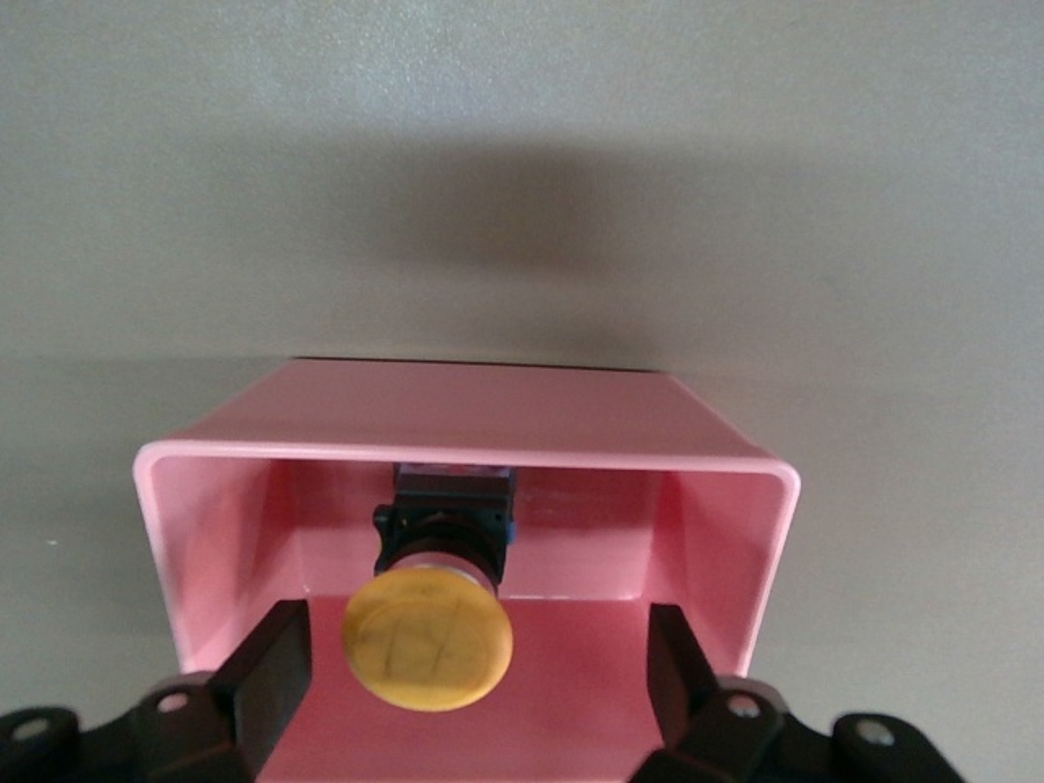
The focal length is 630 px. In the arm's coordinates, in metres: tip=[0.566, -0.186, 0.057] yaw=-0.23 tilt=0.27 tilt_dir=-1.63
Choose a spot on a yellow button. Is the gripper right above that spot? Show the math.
Yellow button: pixel (426, 637)
Going straight down, the gripper lands at: (484, 623)
Error right in the image ≈ -0.012 m
Error up in the image ≈ 0.016 m (as if seen from straight overhead; perspective puts the point's pixel below the landing spot)
Image right, in the arm's axes = (cos(yaw), sin(yaw)) = (cos(-0.23), sin(-0.23)) = (0.974, -0.228)
Image up, in the arm's axes = (-sin(yaw), cos(yaw)) = (0.228, 0.974)
Move = error right × image right + error up × image up = -0.012 × (0.974, -0.228) + 0.016 × (0.228, 0.974) = (-0.008, 0.018) m
New position = tip + move = (0.566, -0.186) + (-0.008, 0.018) = (0.558, -0.168) m
Length of the move = √((-0.008)² + 0.018²) = 0.01970 m
Lined up (within 0.02 m)? 0.01970 < 0.02, so yes
